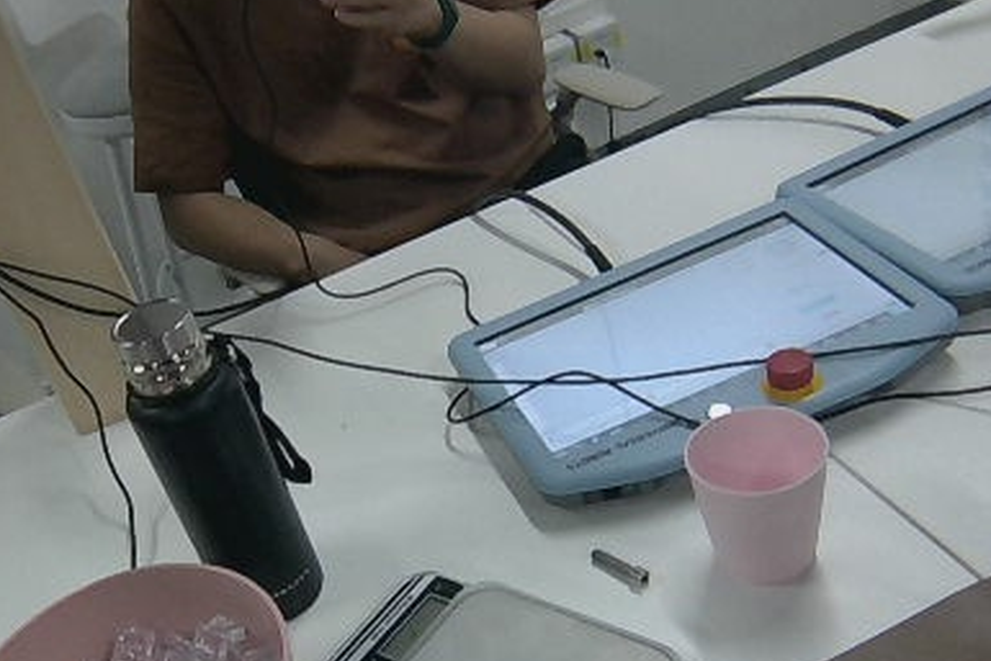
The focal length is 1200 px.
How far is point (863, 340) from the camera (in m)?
0.79
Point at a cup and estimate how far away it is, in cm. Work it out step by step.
Location: (755, 461)
Edge pixels: (756, 407), (756, 582)
Size in pixels = 582 - 407 = 175 px
True size ≈ 10.0 cm
Distance from the camera = focal length * true size / size in pixels = 1200 * 10.0 / 175 = 68.6 cm
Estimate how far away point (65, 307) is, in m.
0.95
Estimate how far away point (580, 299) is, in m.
0.92
